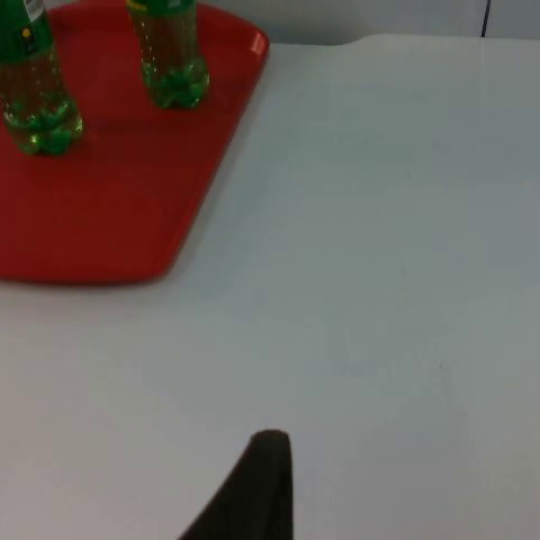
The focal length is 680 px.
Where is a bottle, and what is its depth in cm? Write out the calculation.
Pixel: (173, 68)
Edges: (141, 57), (199, 46)
Span in the image = √((199 - 141)² + (57 - 46)²) = 59 px
True span ≈ 5.2 cm
Depth = focal length · true span / span in the image = 680 · 5.2 / 59 = 59.9 cm
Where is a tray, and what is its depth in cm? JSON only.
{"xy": [104, 213], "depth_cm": 55.8}
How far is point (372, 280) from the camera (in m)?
0.513
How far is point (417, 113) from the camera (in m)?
0.645
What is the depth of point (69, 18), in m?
0.729
